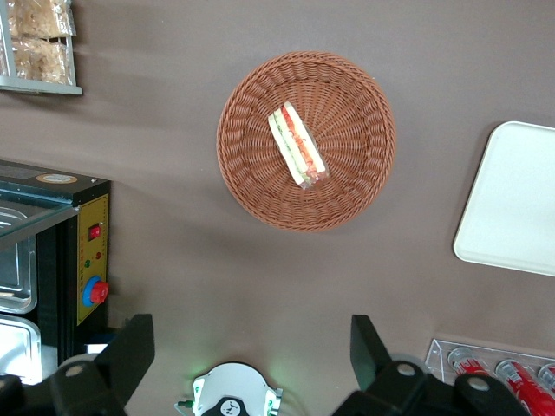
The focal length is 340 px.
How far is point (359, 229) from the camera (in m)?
0.647
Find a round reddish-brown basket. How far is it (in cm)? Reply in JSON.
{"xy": [251, 173], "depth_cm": 61.0}
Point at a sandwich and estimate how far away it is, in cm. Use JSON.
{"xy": [297, 144], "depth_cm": 51.3}
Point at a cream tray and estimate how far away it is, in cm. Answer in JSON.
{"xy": [517, 203], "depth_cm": 61.7}
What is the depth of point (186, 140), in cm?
61.6
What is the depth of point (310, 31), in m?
0.556
